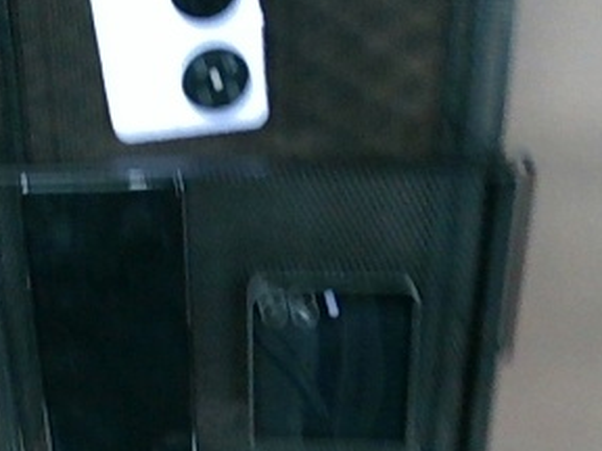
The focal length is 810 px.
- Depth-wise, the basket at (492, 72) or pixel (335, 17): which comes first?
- That's the basket at (492, 72).
